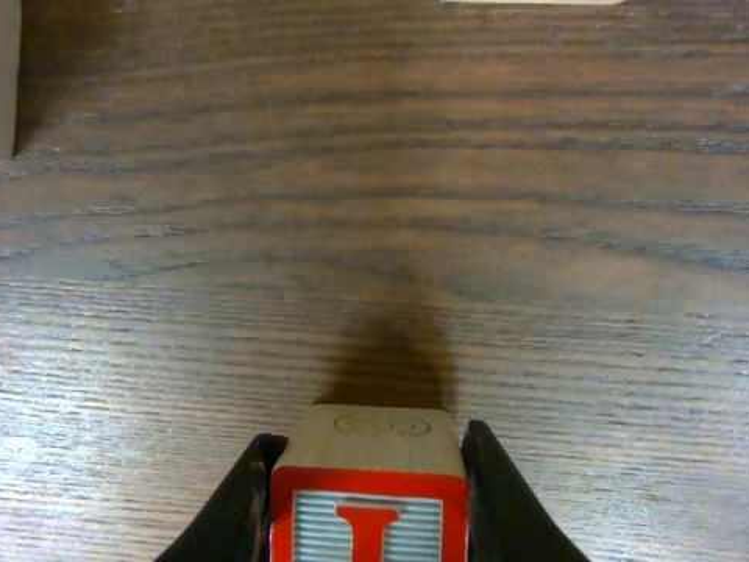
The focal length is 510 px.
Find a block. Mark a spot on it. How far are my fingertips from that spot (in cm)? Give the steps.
Where the fingertips would meet: at (354, 461), depth ≈ 9.5 cm
Block: at (370, 489), depth ≈ 7.6 cm
Forward = object depth - fingertip depth = 7.6 - 9.5 = -1.9 cm
Right of the fingertips ≈ 0.3 cm
Down from the fingertips ≈ -0.2 cm
Straight-line distance = sqrt(forward^2 + right^2 + down^2) = sqrt((-1.9)^2 + 0.3^2 + (-0.2)^2) = 1.9 cm
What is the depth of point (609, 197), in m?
0.089
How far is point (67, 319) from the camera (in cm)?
10.7
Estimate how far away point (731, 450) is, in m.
0.101
